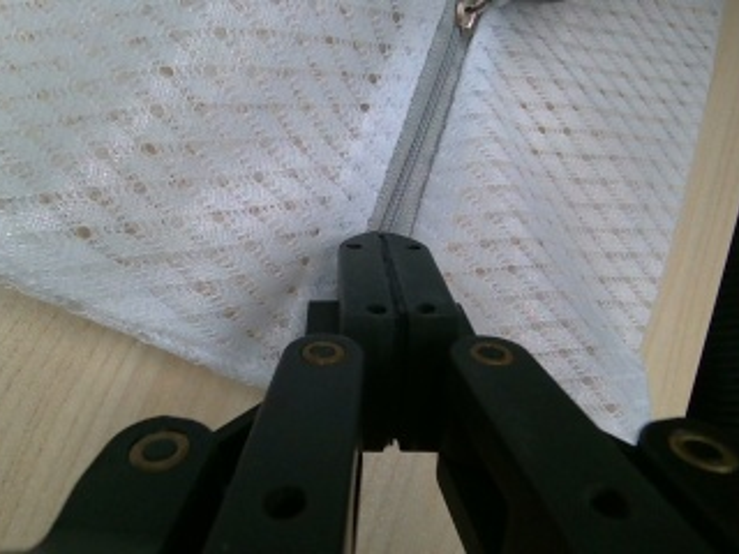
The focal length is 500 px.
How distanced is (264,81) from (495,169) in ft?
0.187

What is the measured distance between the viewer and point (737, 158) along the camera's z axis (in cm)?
15.4

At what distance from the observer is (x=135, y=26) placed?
0.097 metres

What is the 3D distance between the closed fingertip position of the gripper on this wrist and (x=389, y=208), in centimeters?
1.7

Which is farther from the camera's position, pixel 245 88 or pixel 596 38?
pixel 596 38

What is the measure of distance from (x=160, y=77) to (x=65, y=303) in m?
0.048

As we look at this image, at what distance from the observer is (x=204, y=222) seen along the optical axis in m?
0.100

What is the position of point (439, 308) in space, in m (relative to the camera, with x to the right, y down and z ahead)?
(0.010, 0.005, 0.075)

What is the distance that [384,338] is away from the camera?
0.072 m

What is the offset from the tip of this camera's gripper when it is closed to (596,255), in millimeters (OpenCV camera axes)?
(53, -8, 18)

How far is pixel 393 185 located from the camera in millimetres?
113

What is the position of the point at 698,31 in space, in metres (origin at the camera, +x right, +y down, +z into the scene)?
(0.096, -0.072, 0.150)

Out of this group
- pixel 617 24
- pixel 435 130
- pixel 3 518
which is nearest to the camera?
pixel 3 518

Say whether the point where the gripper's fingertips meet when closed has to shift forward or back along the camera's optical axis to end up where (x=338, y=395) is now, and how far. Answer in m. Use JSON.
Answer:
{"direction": "back", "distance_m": 0.054}

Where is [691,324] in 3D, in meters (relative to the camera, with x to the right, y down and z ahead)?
(0.090, 0.013, 0.144)

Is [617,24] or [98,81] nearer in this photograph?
[98,81]

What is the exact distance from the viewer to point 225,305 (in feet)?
0.328

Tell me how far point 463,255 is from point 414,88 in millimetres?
40

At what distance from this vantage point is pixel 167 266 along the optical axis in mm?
97

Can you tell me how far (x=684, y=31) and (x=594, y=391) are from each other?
10.7 centimetres

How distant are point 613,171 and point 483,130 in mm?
39

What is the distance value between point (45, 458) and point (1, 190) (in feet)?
0.164

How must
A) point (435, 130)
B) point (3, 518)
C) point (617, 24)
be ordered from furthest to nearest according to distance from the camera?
point (617, 24), point (435, 130), point (3, 518)

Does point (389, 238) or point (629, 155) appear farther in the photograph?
point (629, 155)

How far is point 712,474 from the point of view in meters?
0.052

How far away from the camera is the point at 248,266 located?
102 millimetres

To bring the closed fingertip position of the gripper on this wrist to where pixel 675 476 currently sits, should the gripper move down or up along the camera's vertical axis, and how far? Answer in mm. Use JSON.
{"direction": "down", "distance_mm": 18}
